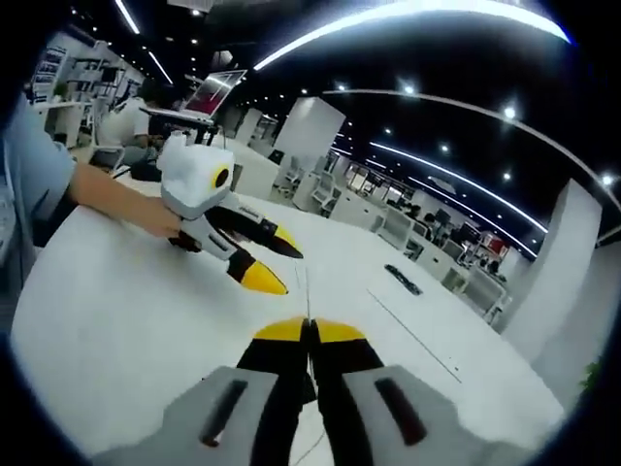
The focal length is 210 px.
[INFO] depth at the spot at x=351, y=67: 278 centimeters
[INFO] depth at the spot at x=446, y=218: 417 centimeters
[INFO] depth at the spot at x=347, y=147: 554 centimeters
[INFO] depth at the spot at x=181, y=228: 19 centimeters
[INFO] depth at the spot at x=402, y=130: 412 centimeters
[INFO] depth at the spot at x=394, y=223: 246 centimeters
